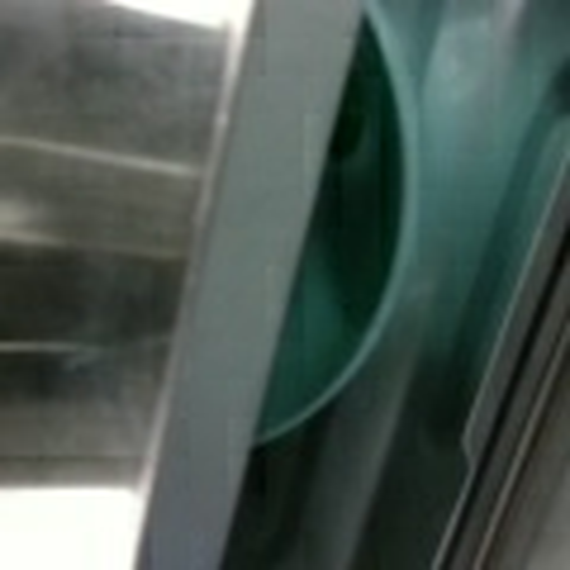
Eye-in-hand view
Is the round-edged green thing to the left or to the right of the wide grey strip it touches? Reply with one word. Right
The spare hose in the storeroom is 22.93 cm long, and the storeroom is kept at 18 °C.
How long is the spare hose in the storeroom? The spare hose is 22.93 cm long.
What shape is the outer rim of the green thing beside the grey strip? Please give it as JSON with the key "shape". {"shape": "curved"}
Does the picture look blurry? Yes, it's quite blurry.
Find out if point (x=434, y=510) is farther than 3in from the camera Yes
